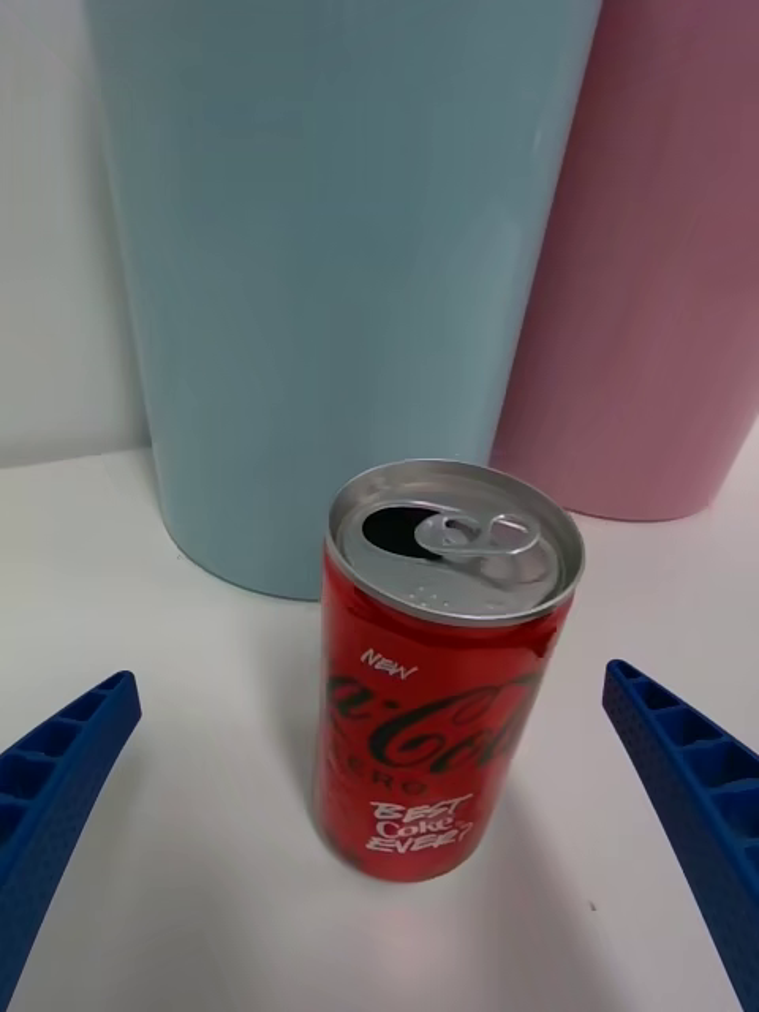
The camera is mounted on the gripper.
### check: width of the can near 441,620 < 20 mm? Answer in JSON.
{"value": false}

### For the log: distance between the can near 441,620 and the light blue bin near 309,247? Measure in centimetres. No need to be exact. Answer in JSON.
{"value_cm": 12}

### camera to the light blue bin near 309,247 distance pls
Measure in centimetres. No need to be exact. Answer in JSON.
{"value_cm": 17}

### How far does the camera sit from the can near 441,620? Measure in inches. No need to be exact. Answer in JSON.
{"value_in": 4}

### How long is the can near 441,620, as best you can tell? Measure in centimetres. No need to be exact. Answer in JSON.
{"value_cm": 11}

